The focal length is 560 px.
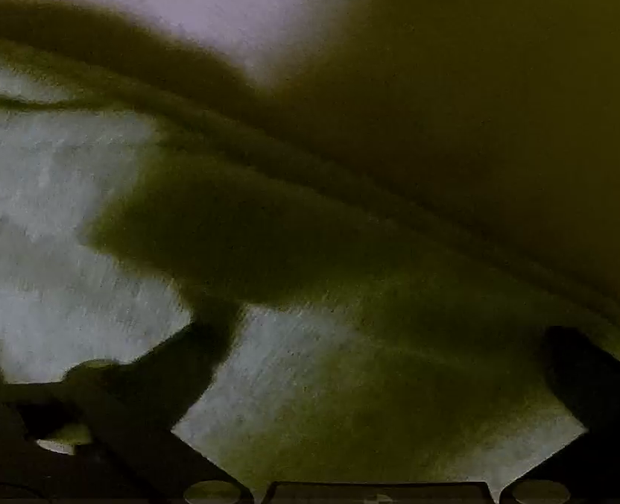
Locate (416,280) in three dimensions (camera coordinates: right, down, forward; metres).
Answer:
(0.030, 0.008, 0.157)

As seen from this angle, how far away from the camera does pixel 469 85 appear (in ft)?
0.443

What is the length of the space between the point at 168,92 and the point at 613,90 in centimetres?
12.1

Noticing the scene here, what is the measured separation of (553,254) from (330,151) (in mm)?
70

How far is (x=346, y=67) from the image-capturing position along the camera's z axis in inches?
5.46

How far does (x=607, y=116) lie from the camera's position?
13.2 centimetres

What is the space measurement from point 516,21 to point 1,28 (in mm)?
153

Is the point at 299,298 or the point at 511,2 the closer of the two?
the point at 511,2

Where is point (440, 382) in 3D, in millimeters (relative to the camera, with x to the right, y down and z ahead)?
(40, 41, 168)

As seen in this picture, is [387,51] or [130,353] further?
[130,353]

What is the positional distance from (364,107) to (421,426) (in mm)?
103

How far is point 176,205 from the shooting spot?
15.8 cm

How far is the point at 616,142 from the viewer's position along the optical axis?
13.4cm

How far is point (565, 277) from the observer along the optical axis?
15.1 cm

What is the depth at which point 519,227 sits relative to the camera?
0.148m

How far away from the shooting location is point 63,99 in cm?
15.1

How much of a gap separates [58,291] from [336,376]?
9.9cm

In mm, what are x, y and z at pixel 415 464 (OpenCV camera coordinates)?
(35, 75, 183)

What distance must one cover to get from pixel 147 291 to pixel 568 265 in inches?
5.07

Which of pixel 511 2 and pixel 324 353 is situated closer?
pixel 511 2

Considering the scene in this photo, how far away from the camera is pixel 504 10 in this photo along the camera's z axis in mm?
126
